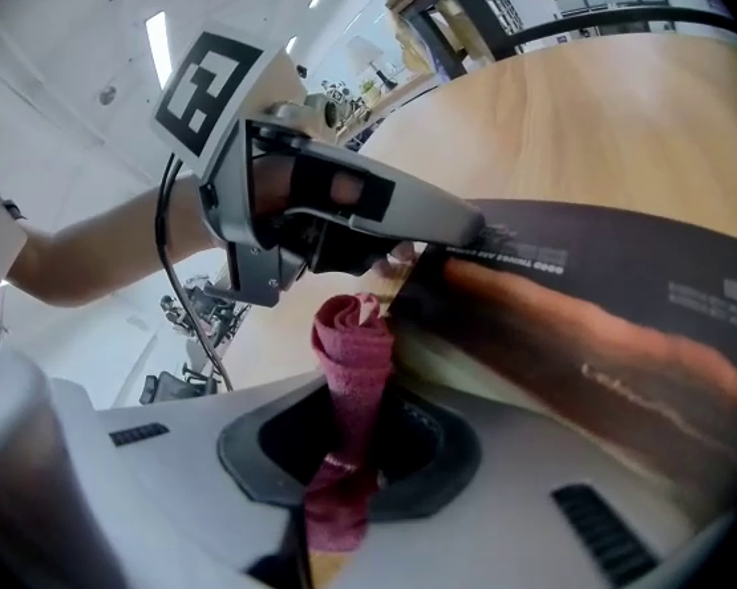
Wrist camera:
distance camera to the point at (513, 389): 77 millimeters
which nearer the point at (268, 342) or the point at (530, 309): the point at (530, 309)
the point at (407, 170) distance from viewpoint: 227 millimeters
